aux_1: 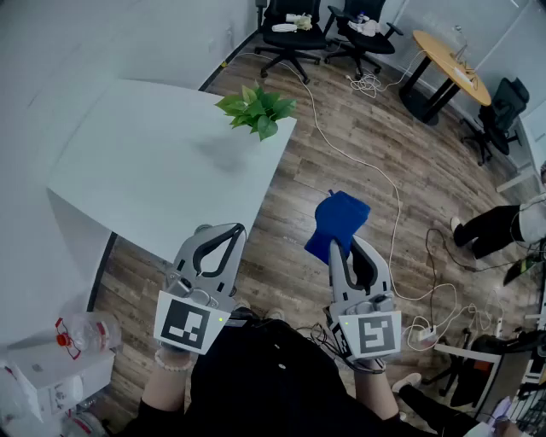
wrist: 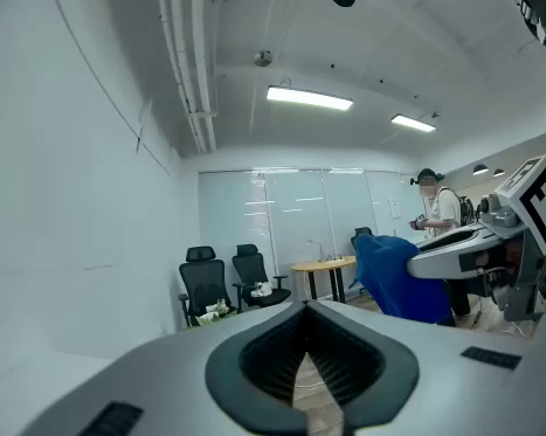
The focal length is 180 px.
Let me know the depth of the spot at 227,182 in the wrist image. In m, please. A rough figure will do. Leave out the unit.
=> 2.7
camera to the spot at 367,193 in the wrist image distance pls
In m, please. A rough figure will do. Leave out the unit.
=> 3.2
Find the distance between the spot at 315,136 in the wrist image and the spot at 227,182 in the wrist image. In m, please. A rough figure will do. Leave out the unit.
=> 1.8
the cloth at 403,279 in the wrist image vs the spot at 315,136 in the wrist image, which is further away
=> spot at 315,136 in the wrist image
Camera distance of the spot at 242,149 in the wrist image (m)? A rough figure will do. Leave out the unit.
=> 2.8
